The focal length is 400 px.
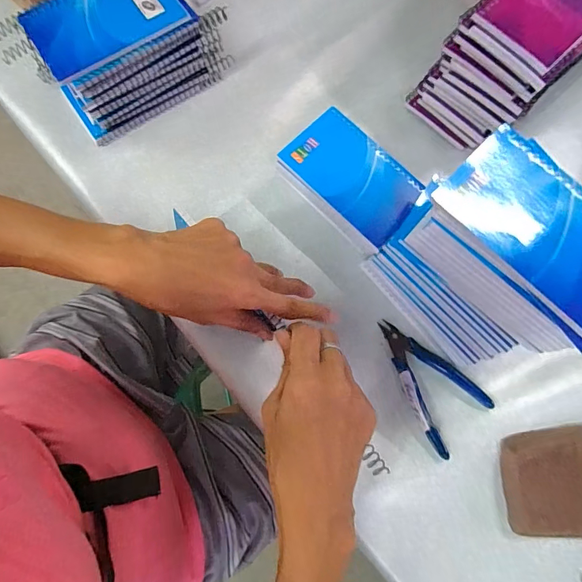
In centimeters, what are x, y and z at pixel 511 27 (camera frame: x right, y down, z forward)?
(19.2, -23.5, 37.3)

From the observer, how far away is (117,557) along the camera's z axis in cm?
34.6

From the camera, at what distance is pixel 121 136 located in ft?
1.344

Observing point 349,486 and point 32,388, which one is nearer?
point 349,486

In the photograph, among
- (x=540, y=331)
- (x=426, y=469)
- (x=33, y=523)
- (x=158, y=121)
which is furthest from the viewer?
(x=158, y=121)

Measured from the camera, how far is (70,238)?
27.0 cm

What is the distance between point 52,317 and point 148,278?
1.190ft

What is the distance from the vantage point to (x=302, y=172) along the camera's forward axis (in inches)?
15.09

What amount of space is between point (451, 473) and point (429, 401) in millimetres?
62

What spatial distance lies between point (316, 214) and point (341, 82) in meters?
0.164

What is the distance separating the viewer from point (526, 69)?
0.375 meters

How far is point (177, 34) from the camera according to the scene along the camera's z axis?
0.350 meters

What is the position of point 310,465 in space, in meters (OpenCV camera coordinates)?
(0.010, 0.104, 0.250)

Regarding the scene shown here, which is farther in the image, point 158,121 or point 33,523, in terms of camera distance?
point 158,121

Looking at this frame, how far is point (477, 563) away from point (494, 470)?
78 millimetres

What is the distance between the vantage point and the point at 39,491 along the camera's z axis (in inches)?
10.54

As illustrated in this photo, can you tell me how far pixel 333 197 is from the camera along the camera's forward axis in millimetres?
380

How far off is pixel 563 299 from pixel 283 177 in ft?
0.868

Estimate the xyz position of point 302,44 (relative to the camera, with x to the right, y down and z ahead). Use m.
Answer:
(0.011, -0.294, 0.469)

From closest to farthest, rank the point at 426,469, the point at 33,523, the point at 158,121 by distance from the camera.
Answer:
the point at 33,523 < the point at 426,469 < the point at 158,121

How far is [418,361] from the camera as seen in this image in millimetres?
408

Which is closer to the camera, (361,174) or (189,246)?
(189,246)

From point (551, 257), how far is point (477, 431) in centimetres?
18.6
